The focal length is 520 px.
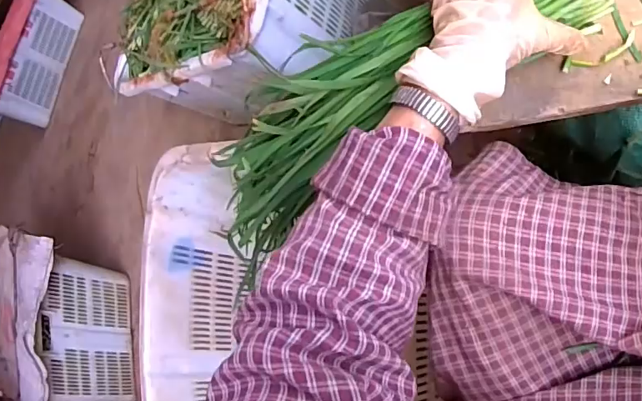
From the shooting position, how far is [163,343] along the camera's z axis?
78.8 centimetres

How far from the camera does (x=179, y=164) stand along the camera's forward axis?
2.626 feet

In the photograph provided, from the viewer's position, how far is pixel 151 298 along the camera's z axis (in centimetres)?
79.0

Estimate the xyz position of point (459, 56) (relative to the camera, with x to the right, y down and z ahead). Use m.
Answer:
(0.088, -0.093, 0.311)

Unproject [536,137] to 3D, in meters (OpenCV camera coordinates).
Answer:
(0.342, -0.098, 0.760)

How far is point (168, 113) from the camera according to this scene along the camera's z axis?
4.877ft

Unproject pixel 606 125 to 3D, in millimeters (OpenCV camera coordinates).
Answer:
(297, -76, 473)

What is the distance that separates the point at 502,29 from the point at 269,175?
264 millimetres

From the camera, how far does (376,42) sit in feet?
1.363

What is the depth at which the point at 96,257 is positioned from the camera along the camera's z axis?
165.4 cm

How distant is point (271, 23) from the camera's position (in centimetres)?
79.9

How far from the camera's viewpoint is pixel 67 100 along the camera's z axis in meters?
2.191

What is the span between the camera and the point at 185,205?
855 millimetres
